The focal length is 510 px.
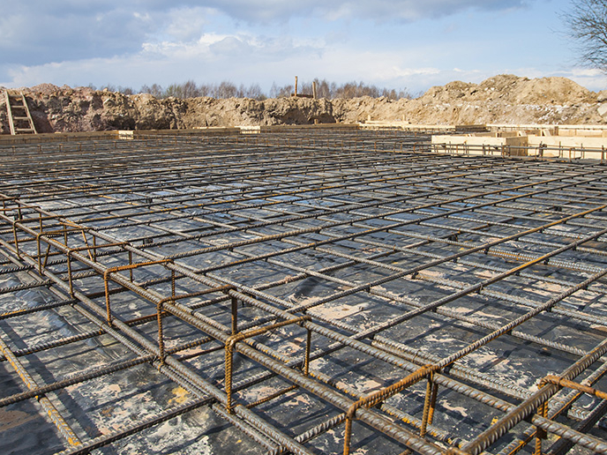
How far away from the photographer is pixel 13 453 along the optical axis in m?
2.78

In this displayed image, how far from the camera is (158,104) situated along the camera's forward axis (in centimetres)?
3286

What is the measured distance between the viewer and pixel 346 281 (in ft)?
16.5

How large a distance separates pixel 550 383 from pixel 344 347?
66.9 inches

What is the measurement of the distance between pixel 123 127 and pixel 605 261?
30506 millimetres

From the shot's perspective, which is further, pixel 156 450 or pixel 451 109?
pixel 451 109

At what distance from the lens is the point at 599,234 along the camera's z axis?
248 inches

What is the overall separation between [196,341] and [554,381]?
2281mm

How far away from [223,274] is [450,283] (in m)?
2.47

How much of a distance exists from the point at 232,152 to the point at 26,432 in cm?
1478

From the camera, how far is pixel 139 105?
3213 centimetres

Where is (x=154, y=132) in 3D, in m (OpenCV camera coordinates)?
(-7.58, -4.83, 25.57)

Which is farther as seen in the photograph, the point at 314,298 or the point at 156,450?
the point at 314,298

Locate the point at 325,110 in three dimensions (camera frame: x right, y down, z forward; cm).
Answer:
(172, -938, 4054)

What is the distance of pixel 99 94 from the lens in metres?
31.1

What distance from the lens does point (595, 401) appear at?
3.23 metres

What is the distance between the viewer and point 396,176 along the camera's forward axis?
11.6m

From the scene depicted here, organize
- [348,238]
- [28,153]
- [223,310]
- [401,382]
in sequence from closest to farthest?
[401,382] < [223,310] < [348,238] < [28,153]

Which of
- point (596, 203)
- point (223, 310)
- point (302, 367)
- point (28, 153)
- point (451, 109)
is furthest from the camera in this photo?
point (451, 109)

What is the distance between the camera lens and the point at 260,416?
3103 mm

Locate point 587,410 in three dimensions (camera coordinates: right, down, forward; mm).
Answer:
(1595, 1030, 2913)

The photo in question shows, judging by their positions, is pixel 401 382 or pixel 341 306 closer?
pixel 401 382

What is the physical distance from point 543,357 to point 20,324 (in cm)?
436
